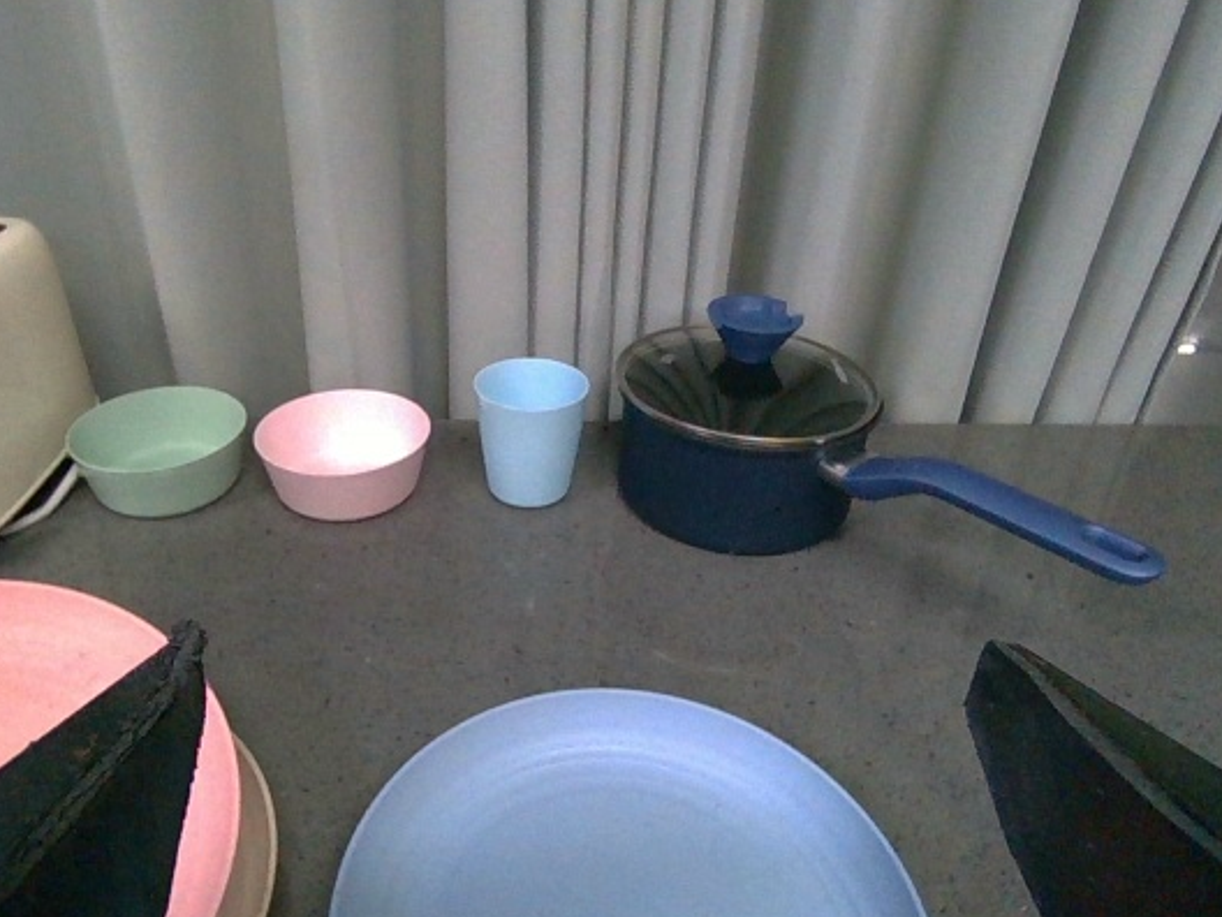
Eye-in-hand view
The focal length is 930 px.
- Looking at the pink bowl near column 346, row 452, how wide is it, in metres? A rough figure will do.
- Around 0.11 metres.
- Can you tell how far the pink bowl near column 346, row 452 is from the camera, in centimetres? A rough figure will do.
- Around 66 centimetres.
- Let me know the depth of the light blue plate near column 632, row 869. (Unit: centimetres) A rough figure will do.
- Around 38 centimetres.
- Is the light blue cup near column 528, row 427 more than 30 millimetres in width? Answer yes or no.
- Yes.
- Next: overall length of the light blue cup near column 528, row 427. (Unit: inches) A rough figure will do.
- Around 4 inches.
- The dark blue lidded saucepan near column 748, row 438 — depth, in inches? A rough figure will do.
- Around 21 inches.
